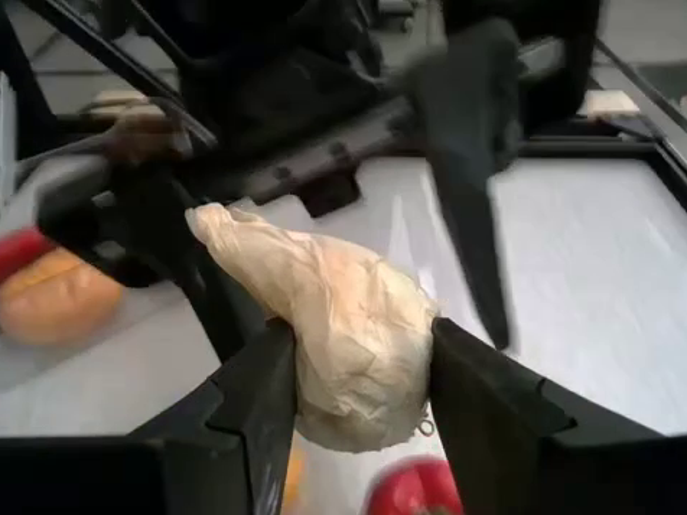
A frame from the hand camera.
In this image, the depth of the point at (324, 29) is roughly 13.7cm.
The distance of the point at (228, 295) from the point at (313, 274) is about 7.1cm.
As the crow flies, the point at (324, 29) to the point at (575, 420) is 12.0cm.
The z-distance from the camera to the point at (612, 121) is 56.9cm.
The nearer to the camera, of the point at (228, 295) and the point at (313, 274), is the point at (313, 274).
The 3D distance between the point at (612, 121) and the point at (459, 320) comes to 35.8cm.
